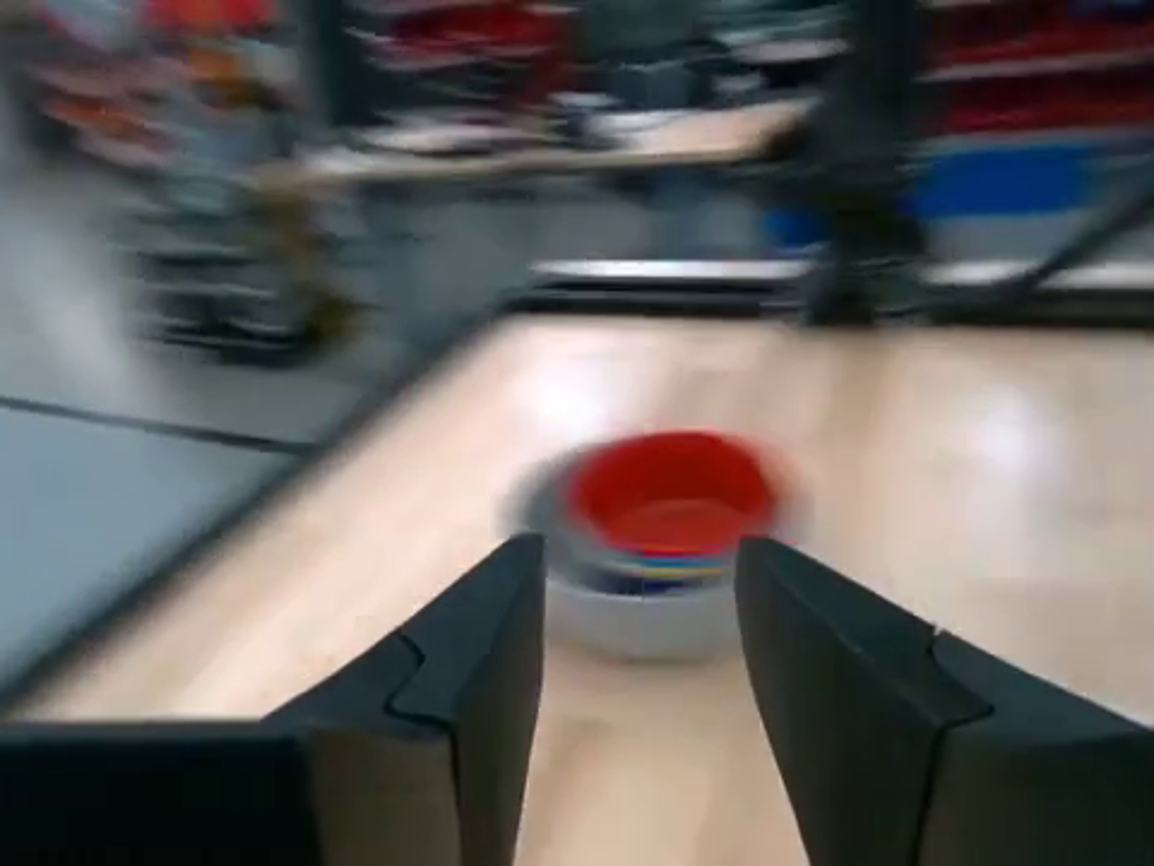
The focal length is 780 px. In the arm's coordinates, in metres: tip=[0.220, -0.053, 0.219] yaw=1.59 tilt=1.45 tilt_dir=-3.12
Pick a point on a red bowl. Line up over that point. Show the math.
Red bowl: pixel (669, 491)
Where the gripper would land: below the picture
Gap right in the picture ≈ 0.033 m
Gap up in the picture ≈ 0.315 m
Picture right, in the arm's axes = (cos(yaw), sin(yaw)) = (cos(1.59), sin(1.59)) = (-0.019, 1.000)
Picture up, in the arm's axes = (-sin(yaw), cos(yaw)) = (-1.000, -0.019)
Move = gap right × picture right + gap up × picture up = 0.033 × (-0.019, 1.000) + 0.315 × (-1.000, -0.019) = (-0.316, 0.027) m
Target = tip + move = (0.220, -0.053) + (-0.316, 0.027) = (-0.096, -0.026) m
Distance to move = √((-0.316)² + 0.027²) = 0.317 m
Lined up before the move (within 0.02 m)? 0.317 ≥ 0.02, so no
